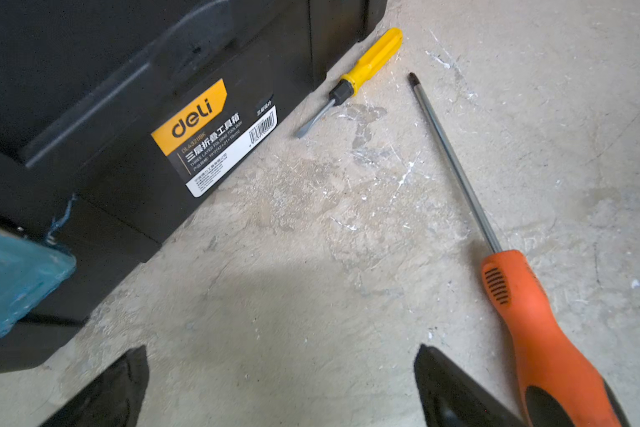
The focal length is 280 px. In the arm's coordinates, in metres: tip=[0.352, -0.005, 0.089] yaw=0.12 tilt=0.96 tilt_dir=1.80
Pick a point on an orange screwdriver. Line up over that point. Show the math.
Orange screwdriver: pixel (569, 403)
Spot straight below the gripper: (306, 362)
Offset right in the image ≈ 0.112 m
Offset up in the image ≈ -0.015 m
Image right, in the arm's axes = (cos(yaw), sin(yaw)) = (cos(0.12), sin(0.12)) = (0.993, 0.120)
Image up, in the arm's axes = (-sin(yaw), cos(yaw)) = (-0.120, 0.993)
Move = offset right × image right + offset up × image up = 0.112 × (0.993, 0.120) + (-0.015) × (-0.120, 0.993) = (0.113, -0.001) m
Goal = tip + move = (0.352, -0.005) + (0.113, -0.001) = (0.465, -0.006) m
Length of the move = √(0.113² + (-0.001)²) = 0.113 m
Lined up already (within 0.02 m)? 0.113 ≥ 0.02, so no
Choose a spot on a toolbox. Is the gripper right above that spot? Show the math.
Toolbox: pixel (88, 87)
Spot straight below the gripper: (306, 362)
Offset right in the image ≈ -0.071 m
Offset up in the image ≈ 0.090 m
Image right, in the arm's axes = (cos(yaw), sin(yaw)) = (cos(0.12), sin(0.12)) = (0.993, 0.120)
Image up, in the arm's axes = (-sin(yaw), cos(yaw)) = (-0.120, 0.993)
Move = offset right × image right + offset up × image up = -0.071 × (0.993, 0.120) + 0.090 × (-0.120, 0.993) = (-0.081, 0.081) m
Goal = tip + move = (0.352, -0.005) + (-0.081, 0.081) = (0.271, 0.076) m
Length of the move = √((-0.081)² + 0.081²) = 0.115 m
Lined up (within 0.02 m)? 0.115 ≥ 0.02, so no
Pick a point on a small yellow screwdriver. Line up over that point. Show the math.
Small yellow screwdriver: pixel (383, 50)
Spot straight below the gripper: (306, 362)
Offset right in the image ≈ 0.075 m
Offset up in the image ≈ 0.216 m
Image right, in the arm's axes = (cos(yaw), sin(yaw)) = (cos(0.12), sin(0.12)) = (0.993, 0.120)
Image up, in the arm's axes = (-sin(yaw), cos(yaw)) = (-0.120, 0.993)
Move = offset right × image right + offset up × image up = 0.075 × (0.993, 0.120) + 0.216 × (-0.120, 0.993) = (0.049, 0.223) m
Goal = tip + move = (0.352, -0.005) + (0.049, 0.223) = (0.401, 0.218) m
Length of the move = √(0.049² + 0.223²) = 0.228 m
Lined up already (within 0.02 m)? 0.228 ≥ 0.02, so no
